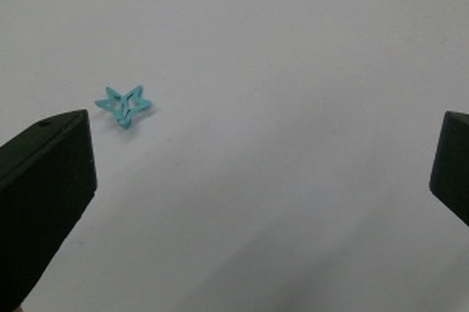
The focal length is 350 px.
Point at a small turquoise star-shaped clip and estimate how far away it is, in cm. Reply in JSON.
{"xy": [116, 105], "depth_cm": 18.2}
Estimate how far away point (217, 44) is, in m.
0.200
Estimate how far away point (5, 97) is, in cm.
19.5
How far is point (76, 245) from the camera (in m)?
0.147
